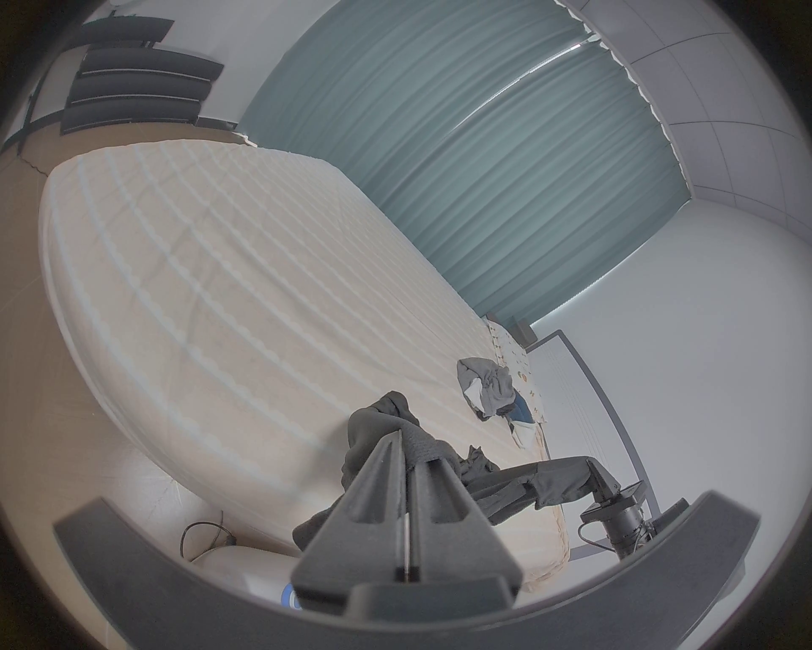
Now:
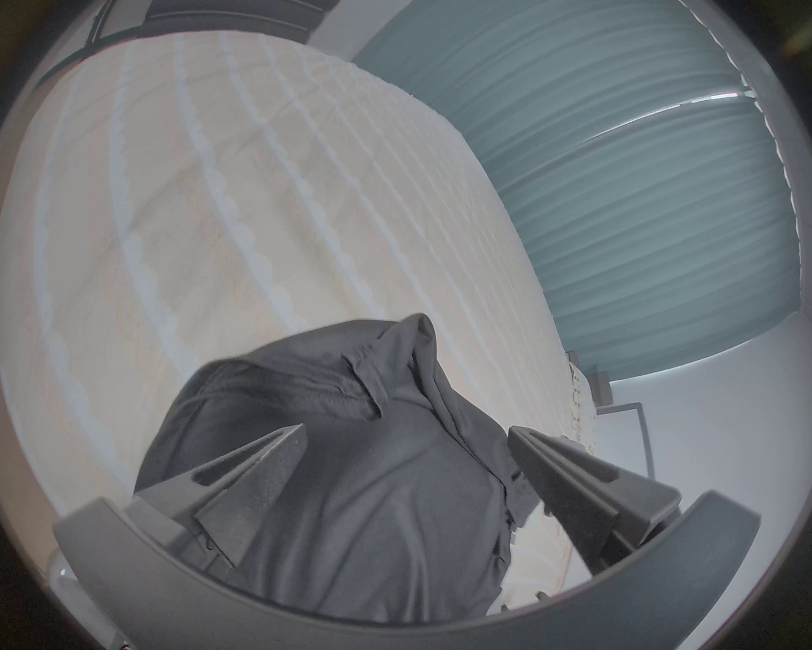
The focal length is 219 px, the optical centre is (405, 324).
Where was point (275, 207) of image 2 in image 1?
[227, 243]
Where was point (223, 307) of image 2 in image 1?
[217, 278]
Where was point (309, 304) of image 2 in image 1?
[250, 276]
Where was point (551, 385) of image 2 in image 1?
[454, 330]
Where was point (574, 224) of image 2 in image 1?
[448, 211]
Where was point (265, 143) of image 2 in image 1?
[213, 215]
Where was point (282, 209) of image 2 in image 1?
[230, 243]
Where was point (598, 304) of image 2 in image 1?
[491, 266]
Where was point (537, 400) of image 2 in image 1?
[432, 335]
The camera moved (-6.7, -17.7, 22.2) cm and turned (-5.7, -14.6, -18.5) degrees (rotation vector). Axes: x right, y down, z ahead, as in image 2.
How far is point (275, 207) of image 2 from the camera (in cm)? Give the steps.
In image 1: (227, 243)
Lens distortion: too large to triangulate
Estimated depth ≈ 15.3 cm
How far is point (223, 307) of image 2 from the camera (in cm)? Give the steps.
In image 1: (217, 278)
Lens distortion: too large to triangulate
Estimated depth ≈ 11.5 cm
